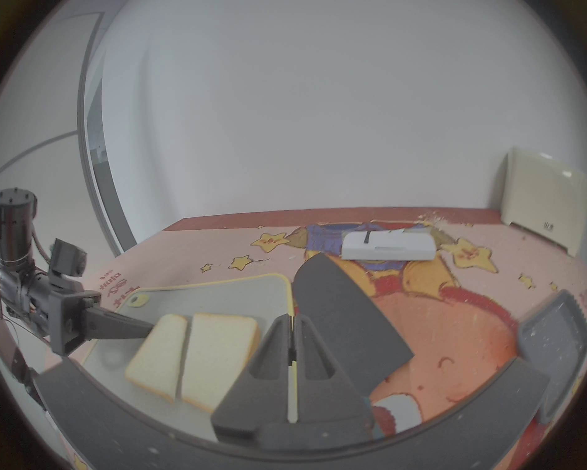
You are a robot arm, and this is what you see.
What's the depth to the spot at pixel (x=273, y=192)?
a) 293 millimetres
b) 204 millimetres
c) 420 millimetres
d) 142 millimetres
c) 420 millimetres
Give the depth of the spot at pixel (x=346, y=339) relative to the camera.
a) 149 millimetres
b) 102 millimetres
b) 102 millimetres
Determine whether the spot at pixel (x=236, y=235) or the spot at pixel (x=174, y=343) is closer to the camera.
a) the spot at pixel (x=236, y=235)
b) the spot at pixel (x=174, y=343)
b) the spot at pixel (x=174, y=343)
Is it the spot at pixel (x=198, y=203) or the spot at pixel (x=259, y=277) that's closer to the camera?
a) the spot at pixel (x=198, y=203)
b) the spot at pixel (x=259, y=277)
b) the spot at pixel (x=259, y=277)
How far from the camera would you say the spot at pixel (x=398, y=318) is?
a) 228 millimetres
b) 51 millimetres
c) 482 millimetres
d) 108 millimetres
d) 108 millimetres
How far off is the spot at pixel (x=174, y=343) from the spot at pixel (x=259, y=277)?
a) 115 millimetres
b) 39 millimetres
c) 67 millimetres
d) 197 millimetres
a) 115 millimetres
